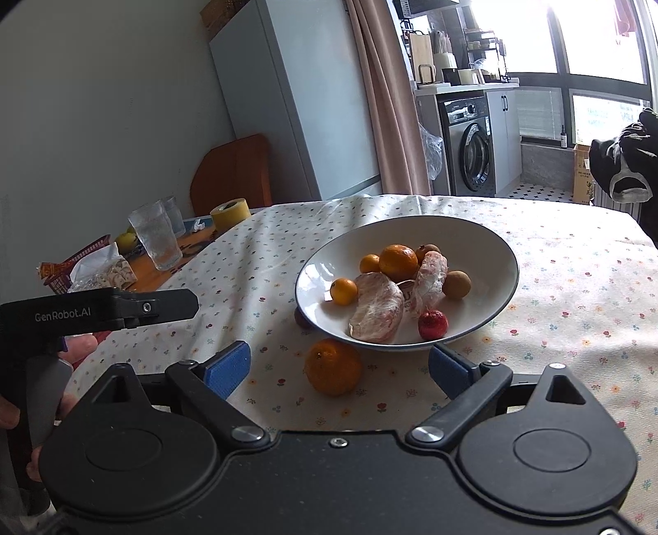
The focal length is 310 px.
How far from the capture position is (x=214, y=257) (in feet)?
1.57

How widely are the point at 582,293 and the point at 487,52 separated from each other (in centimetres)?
269.0

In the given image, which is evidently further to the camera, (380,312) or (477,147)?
(477,147)

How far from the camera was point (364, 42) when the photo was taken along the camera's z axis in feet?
3.17

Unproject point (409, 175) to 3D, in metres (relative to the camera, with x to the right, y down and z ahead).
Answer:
(0.306, -0.408, 1.239)

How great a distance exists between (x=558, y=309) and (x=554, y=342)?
4.1cm

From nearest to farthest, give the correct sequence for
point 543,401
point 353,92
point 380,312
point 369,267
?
point 543,401
point 380,312
point 369,267
point 353,92

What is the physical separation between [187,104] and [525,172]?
2.53 m

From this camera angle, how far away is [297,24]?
2.629ft

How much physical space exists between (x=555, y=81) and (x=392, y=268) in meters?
2.63

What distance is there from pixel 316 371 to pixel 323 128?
98.4cm

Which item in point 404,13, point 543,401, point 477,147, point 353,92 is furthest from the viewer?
point 477,147

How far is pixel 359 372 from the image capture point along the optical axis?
211mm

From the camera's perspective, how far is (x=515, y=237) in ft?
1.09

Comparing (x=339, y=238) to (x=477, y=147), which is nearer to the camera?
(x=339, y=238)

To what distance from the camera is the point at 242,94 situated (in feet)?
3.56

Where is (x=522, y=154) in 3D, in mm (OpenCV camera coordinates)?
(1568, -991, 2133)

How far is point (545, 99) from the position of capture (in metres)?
1.81

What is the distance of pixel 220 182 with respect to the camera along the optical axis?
1.17m

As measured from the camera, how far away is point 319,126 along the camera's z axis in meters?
0.99

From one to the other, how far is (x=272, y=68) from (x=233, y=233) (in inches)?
28.15

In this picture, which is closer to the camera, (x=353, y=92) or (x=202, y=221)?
(x=202, y=221)

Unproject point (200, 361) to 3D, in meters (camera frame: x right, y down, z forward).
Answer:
(-0.136, 0.089, 0.275)
